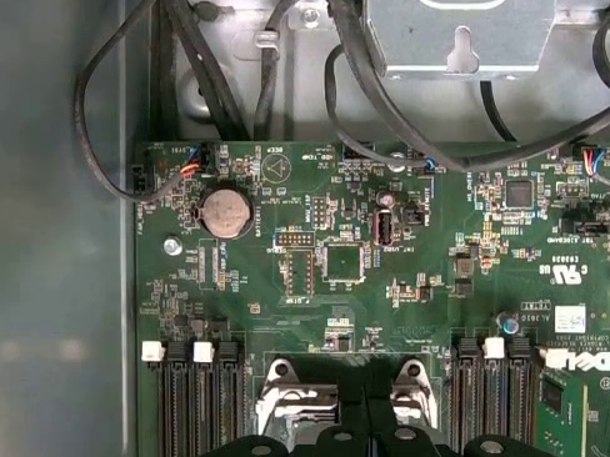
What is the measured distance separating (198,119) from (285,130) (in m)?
0.04

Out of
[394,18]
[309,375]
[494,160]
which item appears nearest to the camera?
[394,18]

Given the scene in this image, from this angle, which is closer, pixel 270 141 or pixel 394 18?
pixel 394 18

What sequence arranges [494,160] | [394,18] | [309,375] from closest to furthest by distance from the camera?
[394,18] < [494,160] < [309,375]

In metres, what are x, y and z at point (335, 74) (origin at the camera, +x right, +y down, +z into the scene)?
(0.014, -0.069, 0.219)

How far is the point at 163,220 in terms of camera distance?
0.21 m

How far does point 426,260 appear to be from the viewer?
207 millimetres

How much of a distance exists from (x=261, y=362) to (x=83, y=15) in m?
0.15

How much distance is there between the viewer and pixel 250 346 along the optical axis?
0.705 ft

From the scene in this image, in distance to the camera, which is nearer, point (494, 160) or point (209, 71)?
point (494, 160)

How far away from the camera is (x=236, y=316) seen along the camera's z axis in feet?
0.70

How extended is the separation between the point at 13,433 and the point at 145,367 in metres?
0.07

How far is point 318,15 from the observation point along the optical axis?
0.21 meters

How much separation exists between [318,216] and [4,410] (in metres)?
0.12

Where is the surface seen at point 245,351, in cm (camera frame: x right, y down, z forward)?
(-2.5, 5.2, 21.5)

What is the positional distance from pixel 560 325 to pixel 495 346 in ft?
0.12

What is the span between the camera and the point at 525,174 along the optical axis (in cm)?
20.1

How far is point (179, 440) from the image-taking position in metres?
0.22

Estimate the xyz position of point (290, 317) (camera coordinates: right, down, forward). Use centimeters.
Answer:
(-0.6, 3.8, 21.3)

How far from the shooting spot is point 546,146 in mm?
191

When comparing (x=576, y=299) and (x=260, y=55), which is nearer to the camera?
(x=576, y=299)

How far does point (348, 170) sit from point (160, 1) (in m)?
0.11

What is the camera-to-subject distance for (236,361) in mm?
206
